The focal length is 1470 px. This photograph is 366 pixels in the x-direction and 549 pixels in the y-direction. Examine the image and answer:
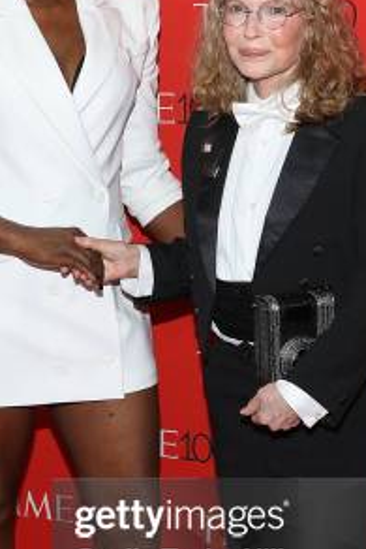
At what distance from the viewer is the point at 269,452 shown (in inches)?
98.2

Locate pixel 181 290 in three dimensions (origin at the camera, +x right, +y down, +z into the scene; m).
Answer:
(0.00, 0.03, 2.72)

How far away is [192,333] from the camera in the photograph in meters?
3.23

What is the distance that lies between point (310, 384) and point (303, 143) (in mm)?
386

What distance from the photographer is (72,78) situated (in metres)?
2.71

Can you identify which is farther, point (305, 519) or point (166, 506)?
point (166, 506)

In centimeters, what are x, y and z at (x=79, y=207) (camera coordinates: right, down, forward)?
(-19, -12, 272)

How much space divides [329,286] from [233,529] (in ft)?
1.66

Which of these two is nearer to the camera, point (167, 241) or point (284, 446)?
point (284, 446)

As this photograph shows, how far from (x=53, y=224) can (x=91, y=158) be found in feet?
0.46

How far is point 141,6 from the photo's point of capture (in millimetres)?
2874

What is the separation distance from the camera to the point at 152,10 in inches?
114

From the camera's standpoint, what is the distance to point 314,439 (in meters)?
2.44

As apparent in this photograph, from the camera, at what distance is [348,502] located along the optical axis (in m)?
2.46

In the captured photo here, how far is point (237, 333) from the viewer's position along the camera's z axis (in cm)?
247

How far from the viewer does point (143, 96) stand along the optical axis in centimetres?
290

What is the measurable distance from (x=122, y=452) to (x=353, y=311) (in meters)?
0.69

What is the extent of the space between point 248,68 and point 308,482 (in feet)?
2.27

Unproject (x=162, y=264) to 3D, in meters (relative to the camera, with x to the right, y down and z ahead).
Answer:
(-0.04, -0.02, 2.69)

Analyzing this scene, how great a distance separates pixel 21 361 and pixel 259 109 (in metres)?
0.67
